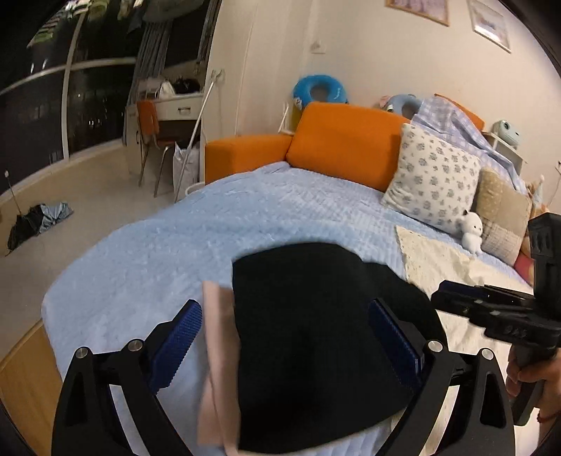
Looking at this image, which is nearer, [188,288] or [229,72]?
[188,288]

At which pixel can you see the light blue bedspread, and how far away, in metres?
(210,228), 0.454 metres

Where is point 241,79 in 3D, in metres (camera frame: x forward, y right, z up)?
(0.856, -0.208, 0.832)

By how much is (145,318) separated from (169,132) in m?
1.576

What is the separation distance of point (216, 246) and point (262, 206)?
0.671ft

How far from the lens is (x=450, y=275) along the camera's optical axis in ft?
1.513

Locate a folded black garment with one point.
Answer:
(316,333)

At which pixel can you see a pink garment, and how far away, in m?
[219, 351], 0.186 m

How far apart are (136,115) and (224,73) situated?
108.6cm

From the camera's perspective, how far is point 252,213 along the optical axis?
0.540 metres

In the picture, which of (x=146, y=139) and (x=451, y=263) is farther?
(x=146, y=139)

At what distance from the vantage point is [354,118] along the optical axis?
0.867 meters

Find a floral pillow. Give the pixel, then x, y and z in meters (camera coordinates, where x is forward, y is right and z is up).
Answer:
(431, 179), at (0.657, 0.578, 0.240)

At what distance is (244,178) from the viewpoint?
2.262 ft

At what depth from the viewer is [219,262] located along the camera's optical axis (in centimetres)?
38.4

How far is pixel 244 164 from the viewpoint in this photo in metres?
0.739

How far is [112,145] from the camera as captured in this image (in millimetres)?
1488

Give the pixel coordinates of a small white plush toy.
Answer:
(472, 232)

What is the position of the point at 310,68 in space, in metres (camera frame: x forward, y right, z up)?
(1.046, 0.182, 1.116)

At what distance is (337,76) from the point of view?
1.011 m

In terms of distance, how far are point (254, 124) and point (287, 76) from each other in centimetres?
42.2

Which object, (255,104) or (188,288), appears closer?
(188,288)
